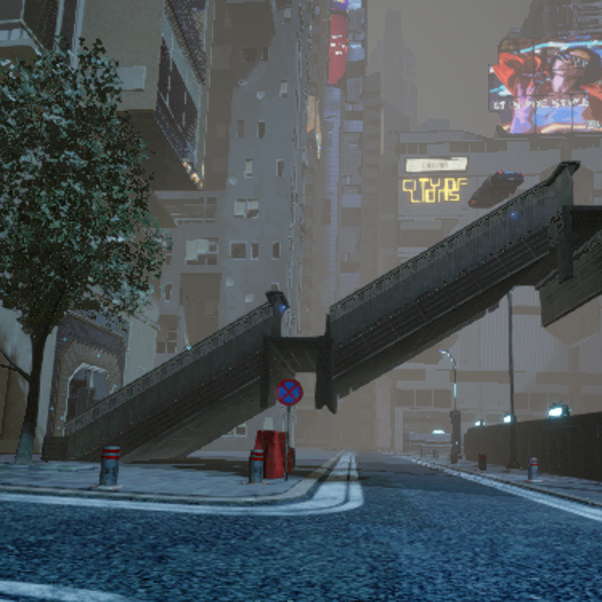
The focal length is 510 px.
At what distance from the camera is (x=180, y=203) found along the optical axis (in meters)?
38.1

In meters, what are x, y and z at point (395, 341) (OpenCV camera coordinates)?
(2.21, 1.02, 12.21)

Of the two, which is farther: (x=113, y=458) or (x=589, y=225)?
(x=589, y=225)

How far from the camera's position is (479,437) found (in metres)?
28.4

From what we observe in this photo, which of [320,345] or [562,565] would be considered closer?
[562,565]

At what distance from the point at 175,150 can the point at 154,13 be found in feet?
15.1

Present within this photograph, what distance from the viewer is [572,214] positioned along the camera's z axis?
471 inches

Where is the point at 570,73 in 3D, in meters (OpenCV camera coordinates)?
(41.58, -34.56, 86.38)

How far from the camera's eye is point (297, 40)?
4016cm

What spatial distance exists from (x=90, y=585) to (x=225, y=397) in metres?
9.82

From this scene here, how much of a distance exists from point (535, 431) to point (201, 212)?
26.8m

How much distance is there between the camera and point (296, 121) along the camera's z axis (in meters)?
40.2

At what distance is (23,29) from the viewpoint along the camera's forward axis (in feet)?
53.9

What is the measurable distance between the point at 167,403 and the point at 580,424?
1293cm

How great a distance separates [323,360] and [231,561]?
8287mm

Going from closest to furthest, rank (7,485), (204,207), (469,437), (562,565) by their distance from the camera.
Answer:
(562,565) → (7,485) → (469,437) → (204,207)

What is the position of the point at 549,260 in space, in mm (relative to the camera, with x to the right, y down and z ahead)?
(6860, -1006, 14754)

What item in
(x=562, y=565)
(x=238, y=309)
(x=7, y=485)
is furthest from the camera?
(x=238, y=309)

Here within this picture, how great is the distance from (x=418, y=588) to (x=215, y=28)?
143 feet

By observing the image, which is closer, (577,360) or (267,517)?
(267,517)

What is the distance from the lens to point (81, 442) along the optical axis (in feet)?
40.5

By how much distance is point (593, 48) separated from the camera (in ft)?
286

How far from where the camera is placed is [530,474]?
12.4 meters
